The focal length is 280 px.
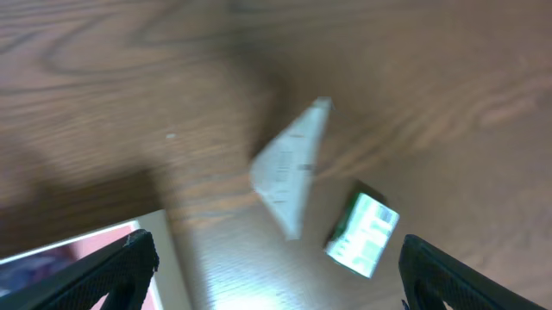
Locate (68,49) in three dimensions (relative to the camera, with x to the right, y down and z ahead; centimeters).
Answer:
(-25.1, -12.8, 33.9)

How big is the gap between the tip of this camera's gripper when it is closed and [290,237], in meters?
0.265

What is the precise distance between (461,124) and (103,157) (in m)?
0.475

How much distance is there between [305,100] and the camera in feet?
1.210

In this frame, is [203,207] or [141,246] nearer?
[141,246]

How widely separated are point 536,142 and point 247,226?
0.431 metres

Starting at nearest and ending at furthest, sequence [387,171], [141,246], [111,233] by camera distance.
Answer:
[141,246] < [111,233] < [387,171]

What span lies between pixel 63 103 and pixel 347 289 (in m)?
0.417

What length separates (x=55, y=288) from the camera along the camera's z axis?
57mm

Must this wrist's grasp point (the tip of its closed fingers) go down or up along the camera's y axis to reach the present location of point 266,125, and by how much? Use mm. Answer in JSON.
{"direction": "up", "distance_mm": 71}

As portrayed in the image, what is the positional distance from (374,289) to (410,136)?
0.682ft

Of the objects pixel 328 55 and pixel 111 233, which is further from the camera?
pixel 328 55

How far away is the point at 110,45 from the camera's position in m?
0.346

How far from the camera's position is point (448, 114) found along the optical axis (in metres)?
0.391

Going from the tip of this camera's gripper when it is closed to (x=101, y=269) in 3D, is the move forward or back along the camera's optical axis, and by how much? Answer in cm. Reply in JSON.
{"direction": "back", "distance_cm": 2.6}

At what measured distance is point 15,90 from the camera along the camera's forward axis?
0.328 metres

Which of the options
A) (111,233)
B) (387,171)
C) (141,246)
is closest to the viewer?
(141,246)

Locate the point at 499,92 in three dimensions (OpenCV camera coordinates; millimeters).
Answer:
(330, -89, 403)

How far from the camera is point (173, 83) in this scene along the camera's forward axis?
351 mm

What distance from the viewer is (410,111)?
0.385 m

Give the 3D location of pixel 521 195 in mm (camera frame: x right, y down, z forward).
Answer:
(351, 60, 392)

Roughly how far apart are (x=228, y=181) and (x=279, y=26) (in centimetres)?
21.7

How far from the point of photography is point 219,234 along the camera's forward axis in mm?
340

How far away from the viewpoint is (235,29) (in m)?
0.367

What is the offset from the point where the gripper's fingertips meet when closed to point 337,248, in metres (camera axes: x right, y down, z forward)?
(0.075, 0.076, 0.232)

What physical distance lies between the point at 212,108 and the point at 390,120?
0.237 metres
